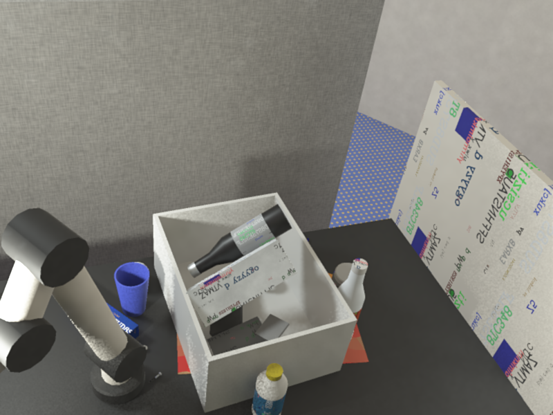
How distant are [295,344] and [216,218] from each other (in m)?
0.392

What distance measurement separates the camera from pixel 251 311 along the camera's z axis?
4.244 feet

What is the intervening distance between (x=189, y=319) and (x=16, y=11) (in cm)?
77.1

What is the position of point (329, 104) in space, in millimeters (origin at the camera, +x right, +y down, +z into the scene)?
(159, -308, 1702)

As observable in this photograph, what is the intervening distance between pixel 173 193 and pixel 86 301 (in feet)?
2.882

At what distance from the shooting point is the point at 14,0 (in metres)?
1.231

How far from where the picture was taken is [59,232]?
74.9 centimetres

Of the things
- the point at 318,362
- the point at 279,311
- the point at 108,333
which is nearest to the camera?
the point at 108,333

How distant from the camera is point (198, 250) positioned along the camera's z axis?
137.4 centimetres

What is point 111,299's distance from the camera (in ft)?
4.185

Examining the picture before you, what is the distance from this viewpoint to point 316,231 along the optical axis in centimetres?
153.2

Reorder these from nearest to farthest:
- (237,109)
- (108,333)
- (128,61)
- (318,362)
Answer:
(108,333)
(318,362)
(128,61)
(237,109)

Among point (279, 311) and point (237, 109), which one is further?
point (237, 109)

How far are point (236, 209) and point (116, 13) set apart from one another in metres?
0.532

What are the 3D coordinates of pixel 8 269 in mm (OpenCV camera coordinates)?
(-799, 185, 1693)

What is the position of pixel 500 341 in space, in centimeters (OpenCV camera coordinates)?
(49.4, 29.4, 124.9)

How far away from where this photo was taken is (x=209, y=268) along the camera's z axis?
119.0cm

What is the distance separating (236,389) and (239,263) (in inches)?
9.37

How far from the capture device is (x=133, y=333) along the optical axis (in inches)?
46.63

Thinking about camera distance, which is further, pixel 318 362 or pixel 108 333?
pixel 318 362

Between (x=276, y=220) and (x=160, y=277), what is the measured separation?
0.335 meters

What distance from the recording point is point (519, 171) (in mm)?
1131

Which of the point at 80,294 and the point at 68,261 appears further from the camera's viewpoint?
the point at 80,294
